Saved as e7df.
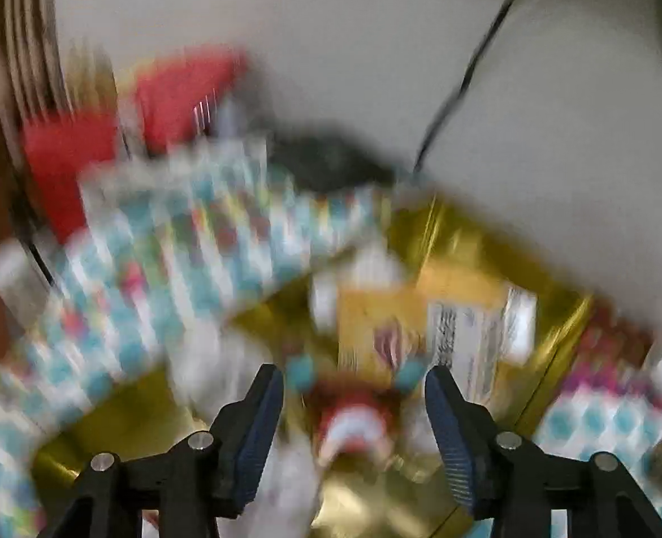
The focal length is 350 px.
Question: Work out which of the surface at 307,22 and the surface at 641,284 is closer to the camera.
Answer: The surface at 641,284

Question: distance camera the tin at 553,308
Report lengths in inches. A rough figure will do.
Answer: 9 inches

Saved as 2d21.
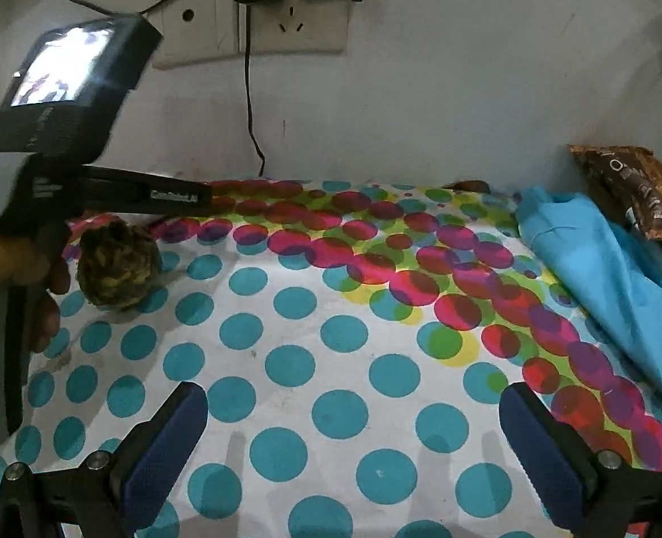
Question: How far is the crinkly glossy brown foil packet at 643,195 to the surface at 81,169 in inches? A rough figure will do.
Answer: 14 inches

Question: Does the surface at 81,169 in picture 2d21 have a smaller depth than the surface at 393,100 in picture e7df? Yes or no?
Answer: Yes

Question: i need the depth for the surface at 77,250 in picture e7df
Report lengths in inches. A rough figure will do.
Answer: 11 inches

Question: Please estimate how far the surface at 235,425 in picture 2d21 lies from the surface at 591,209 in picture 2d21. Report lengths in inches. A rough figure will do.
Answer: 11 inches

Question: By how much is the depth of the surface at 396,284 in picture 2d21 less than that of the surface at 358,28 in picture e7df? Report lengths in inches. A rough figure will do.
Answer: 4 inches

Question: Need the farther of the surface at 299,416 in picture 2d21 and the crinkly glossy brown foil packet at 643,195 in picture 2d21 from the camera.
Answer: The crinkly glossy brown foil packet at 643,195 in picture 2d21

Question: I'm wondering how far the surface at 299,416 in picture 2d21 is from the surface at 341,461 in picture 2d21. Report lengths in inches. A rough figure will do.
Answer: 1 inch

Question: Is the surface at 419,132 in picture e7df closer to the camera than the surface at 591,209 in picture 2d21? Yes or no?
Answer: No

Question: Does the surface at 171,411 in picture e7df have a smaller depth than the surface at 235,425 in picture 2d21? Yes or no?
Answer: No

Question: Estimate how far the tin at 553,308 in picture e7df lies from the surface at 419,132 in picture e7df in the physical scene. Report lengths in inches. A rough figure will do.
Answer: 9 inches

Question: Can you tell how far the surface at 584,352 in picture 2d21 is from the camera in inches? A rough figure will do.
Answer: 6 inches

